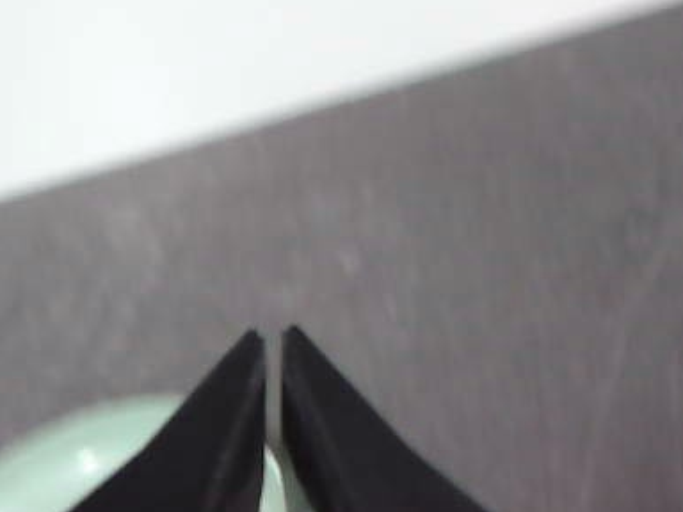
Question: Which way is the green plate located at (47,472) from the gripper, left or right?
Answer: Left

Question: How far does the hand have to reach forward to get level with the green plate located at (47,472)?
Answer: ~224 mm

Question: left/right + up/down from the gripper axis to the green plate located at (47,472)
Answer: 114 mm left, 225 mm down

